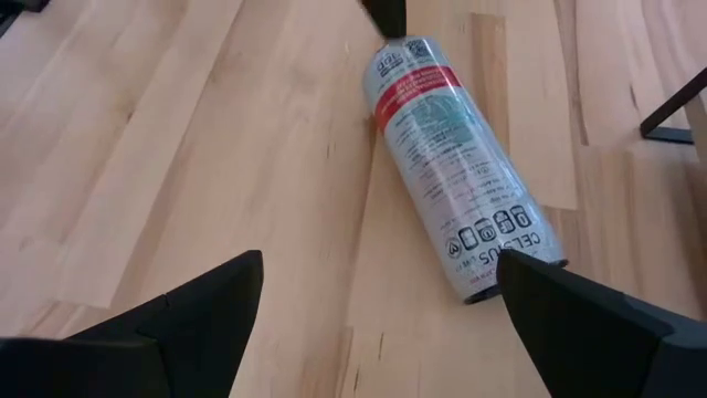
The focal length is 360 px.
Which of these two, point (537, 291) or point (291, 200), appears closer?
point (537, 291)

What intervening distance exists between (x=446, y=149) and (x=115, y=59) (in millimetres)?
288

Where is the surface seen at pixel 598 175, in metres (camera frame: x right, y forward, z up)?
(0.165, 0.237, 0.018)

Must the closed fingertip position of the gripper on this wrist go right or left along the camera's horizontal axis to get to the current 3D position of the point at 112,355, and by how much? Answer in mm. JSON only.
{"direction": "left", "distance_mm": 43}

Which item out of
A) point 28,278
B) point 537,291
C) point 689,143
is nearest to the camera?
point 537,291

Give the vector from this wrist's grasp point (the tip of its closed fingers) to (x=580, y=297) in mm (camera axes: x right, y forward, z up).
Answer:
(37, -36, -1)

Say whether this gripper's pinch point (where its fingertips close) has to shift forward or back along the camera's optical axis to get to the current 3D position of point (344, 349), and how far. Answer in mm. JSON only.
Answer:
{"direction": "forward", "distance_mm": 86}

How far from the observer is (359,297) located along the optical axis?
207mm

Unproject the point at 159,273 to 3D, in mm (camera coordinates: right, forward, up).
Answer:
(-117, 215, -44)

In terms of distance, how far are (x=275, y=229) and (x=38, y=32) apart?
299 millimetres

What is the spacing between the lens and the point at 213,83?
28.1 centimetres

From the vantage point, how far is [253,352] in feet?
0.641

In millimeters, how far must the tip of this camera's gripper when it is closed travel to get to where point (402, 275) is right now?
108

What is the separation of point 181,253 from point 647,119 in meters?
0.325

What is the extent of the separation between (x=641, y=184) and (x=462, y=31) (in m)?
0.176

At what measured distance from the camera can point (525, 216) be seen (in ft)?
0.540

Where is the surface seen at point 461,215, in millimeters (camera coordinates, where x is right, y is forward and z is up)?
(53, 173, -7)

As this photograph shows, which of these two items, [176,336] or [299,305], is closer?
[176,336]

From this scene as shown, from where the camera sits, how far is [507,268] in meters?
0.102

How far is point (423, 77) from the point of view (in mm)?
200

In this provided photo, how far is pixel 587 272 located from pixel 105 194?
31.2 cm

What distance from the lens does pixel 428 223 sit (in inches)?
7.45

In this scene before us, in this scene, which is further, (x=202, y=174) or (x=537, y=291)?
(x=202, y=174)

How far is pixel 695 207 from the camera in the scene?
0.739 feet

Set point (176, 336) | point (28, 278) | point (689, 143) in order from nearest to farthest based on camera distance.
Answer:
1. point (176, 336)
2. point (28, 278)
3. point (689, 143)

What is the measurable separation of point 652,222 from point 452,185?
0.485 feet

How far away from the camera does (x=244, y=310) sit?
0.298 feet
